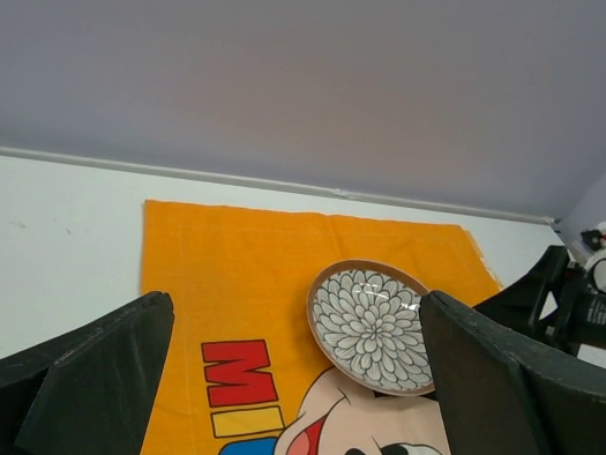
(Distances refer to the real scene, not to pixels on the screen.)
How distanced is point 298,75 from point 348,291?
0.319 meters

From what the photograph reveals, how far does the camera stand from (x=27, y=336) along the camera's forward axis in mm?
447

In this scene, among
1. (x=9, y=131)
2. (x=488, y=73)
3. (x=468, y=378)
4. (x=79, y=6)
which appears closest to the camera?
(x=468, y=378)

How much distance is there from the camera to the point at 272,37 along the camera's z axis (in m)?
0.621

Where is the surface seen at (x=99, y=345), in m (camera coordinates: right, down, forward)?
(-0.045, 0.027, 0.100)

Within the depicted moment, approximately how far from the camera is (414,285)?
63.3cm

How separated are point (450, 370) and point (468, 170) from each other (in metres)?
0.796

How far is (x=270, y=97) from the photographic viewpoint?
681 mm

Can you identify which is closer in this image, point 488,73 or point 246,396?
point 246,396

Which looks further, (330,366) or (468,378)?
(330,366)

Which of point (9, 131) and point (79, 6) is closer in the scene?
point (79, 6)

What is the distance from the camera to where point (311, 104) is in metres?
0.700

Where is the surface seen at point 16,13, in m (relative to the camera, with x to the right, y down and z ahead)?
(-0.339, -0.253, 0.550)

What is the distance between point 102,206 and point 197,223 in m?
0.127

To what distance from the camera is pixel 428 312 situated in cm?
14.2

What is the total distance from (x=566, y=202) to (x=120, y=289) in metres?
0.912

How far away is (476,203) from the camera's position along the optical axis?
92.1 centimetres

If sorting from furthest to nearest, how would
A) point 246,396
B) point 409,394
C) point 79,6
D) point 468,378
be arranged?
point 79,6 → point 409,394 → point 246,396 → point 468,378

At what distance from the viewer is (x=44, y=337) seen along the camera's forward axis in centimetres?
45.2

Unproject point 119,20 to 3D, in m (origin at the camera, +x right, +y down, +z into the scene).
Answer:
(-0.228, -0.257, 0.574)

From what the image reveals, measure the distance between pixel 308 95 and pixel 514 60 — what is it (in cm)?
32.9

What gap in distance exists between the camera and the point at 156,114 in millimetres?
670

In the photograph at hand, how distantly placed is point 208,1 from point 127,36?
0.370 ft
